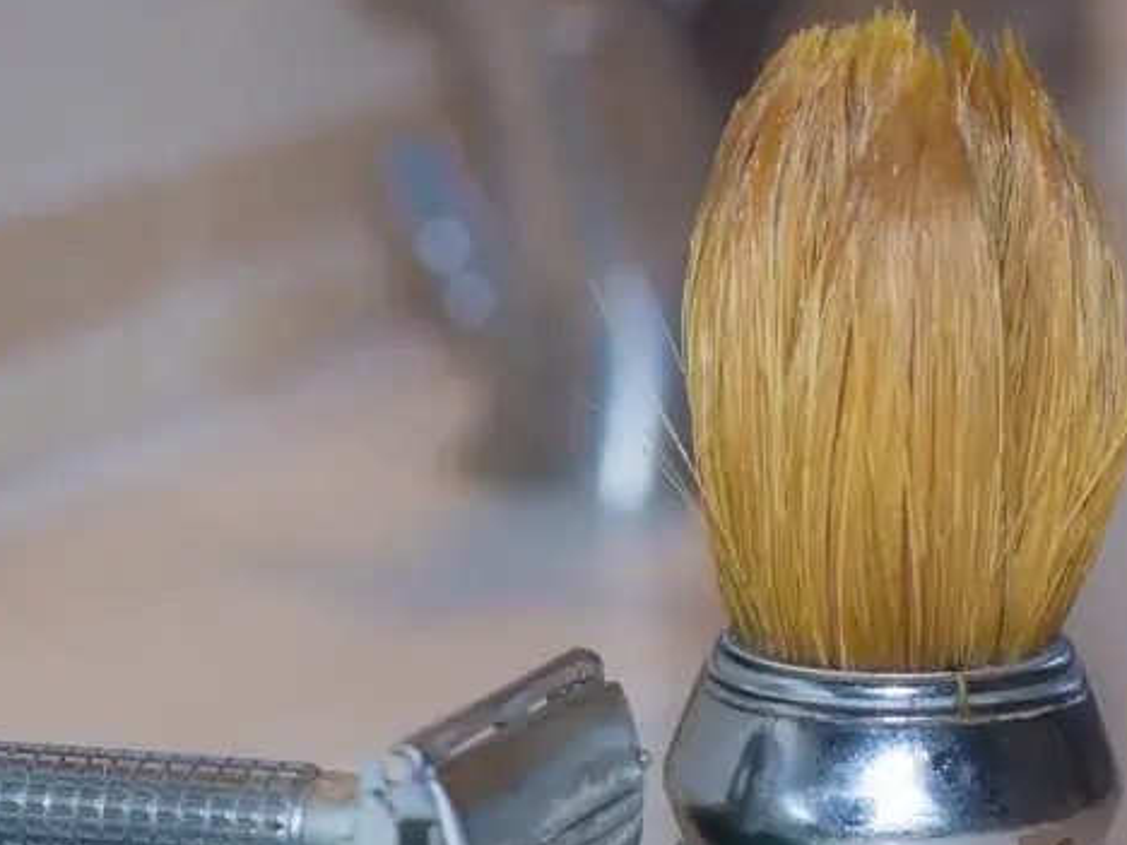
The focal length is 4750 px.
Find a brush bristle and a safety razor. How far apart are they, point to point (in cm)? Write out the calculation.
Brush bristle: at (906, 357), depth ≈ 40.4 cm
Safety razor: at (388, 826), depth ≈ 37.7 cm
Gap across the image ≈ 5.9 cm
Depth gap = 40.4 - 37.7 = 2.7 cm
Distance = sqrt(gap across the image^2 + depth gap^2) = sqrt(5.9^2 + 2.7^2) = 6.5 cm
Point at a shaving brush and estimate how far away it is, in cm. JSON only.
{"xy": [897, 713], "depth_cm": 39.8}
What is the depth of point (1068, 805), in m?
0.404
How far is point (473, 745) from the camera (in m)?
0.379
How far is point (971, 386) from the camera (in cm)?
40.4
